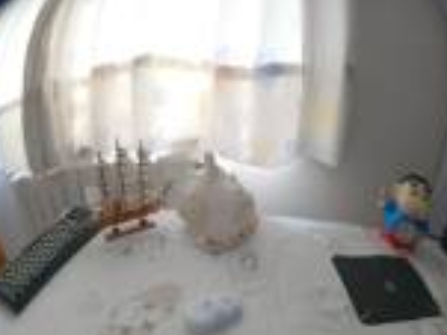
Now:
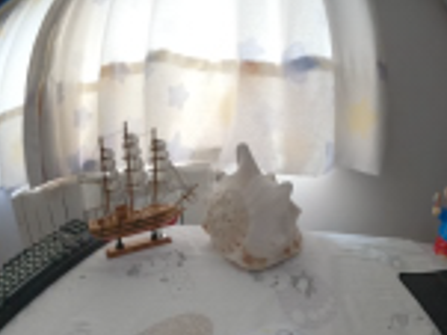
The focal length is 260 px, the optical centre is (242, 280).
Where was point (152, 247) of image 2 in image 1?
[140, 230]
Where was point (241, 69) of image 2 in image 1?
[216, 74]
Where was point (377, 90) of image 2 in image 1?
[341, 91]
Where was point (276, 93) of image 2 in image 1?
[247, 95]
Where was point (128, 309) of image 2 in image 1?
[125, 281]
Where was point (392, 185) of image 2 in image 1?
[352, 173]
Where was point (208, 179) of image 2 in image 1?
[187, 166]
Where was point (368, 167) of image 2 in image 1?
[328, 159]
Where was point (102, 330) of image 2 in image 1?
[108, 296]
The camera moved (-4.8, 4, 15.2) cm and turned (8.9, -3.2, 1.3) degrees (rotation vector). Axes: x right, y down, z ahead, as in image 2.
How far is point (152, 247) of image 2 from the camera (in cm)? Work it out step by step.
In image 1: (140, 230)
Lens distortion: too large to triangulate
Estimated depth ≈ 47.5 cm
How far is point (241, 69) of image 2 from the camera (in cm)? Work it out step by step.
In image 1: (216, 74)
Lens distortion: too large to triangulate
Estimated depth ≈ 47.7 cm
